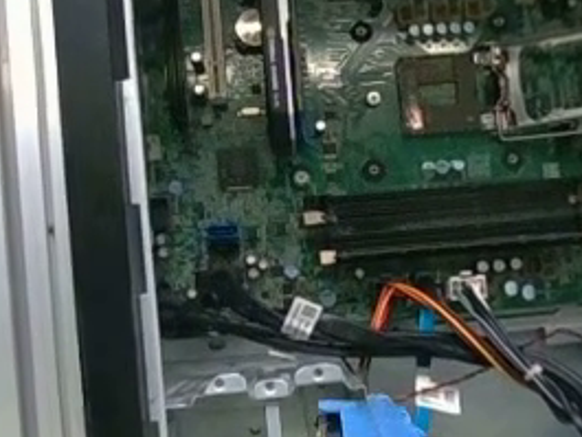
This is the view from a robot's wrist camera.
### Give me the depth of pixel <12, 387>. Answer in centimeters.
47.2 centimeters or so.

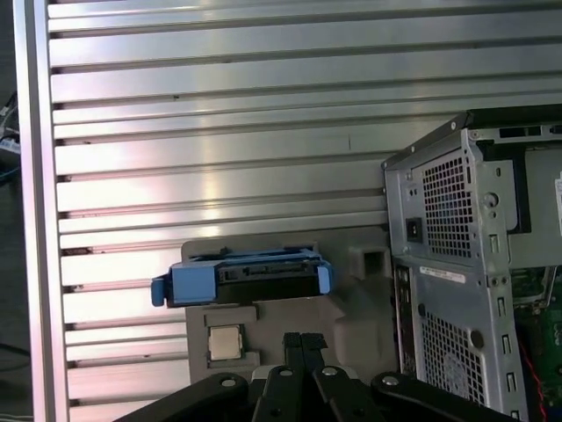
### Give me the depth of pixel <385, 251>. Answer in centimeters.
33.7 centimeters or so.

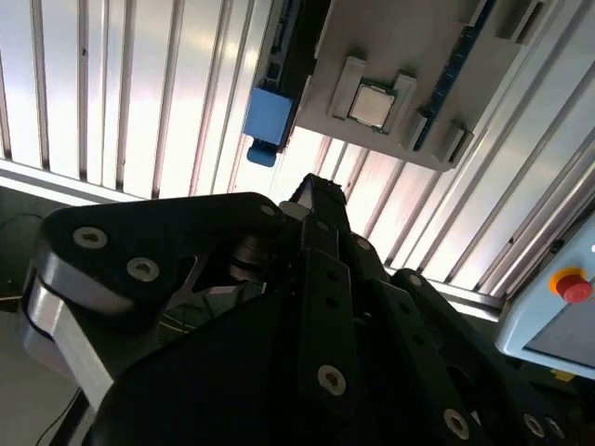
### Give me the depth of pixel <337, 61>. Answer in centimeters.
31.9 centimeters or so.

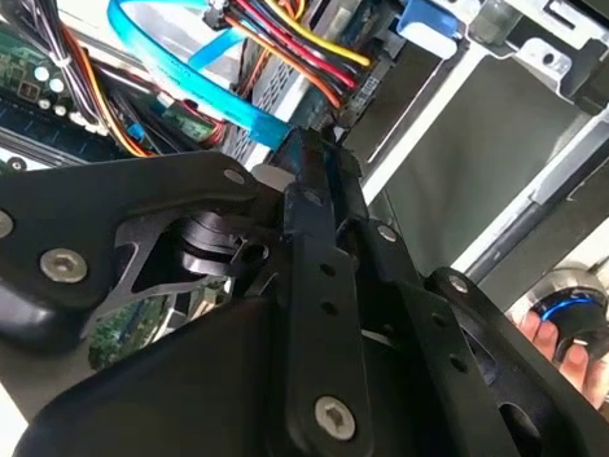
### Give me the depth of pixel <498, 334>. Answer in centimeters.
10.9 centimeters or so.

